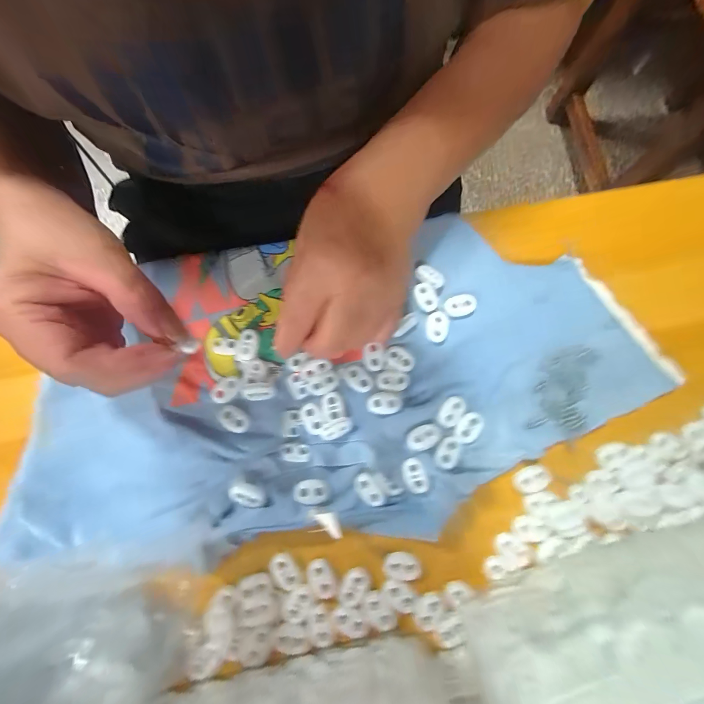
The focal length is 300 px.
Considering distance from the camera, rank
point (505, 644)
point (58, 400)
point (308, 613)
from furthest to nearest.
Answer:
point (58, 400) > point (308, 613) > point (505, 644)

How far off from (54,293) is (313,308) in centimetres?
12.4

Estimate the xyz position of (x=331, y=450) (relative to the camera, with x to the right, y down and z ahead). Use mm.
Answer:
(-14, 67, 203)

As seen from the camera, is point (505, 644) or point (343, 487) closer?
point (505, 644)

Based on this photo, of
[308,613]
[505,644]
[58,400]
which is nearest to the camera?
[505,644]

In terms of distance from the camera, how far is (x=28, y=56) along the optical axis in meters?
0.147

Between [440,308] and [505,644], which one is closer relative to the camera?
[505,644]

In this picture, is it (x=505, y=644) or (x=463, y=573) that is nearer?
(x=505, y=644)

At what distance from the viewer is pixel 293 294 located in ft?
0.541

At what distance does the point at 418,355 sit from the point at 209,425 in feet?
0.512

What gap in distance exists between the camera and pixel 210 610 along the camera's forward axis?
182 mm

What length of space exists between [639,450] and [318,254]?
24.6 centimetres

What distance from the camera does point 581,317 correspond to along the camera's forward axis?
213 millimetres

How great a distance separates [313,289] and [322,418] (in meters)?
0.091

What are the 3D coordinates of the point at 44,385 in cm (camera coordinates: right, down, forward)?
(-21.4, 2.3, 20.5)

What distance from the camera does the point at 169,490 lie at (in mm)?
202

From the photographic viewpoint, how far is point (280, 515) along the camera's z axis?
0.191m

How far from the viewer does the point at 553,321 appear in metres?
0.214

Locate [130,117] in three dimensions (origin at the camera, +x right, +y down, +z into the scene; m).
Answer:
(-0.131, -0.139, 0.175)

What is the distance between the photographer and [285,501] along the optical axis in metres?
0.195

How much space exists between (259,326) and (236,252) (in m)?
0.065

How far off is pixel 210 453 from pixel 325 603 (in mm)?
120

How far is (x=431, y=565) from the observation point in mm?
192
